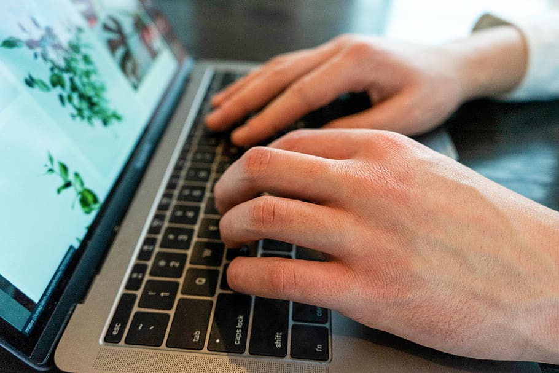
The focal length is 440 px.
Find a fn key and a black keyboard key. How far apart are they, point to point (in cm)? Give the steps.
Fn key: pixel (309, 342), depth ≈ 19.9 cm
Black keyboard key: pixel (269, 327), depth ≈ 20.2 cm
Difference in the image plane ≈ 1.9 cm
Depth difference = 20.2 − 19.9 = 0.3 cm
Distance = √(difference in the image plane² + depth difference²) = √(1.9² + 0.3²) = 1.9 cm
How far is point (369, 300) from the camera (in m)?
0.186
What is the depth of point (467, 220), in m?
0.193
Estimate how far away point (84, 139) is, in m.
0.237
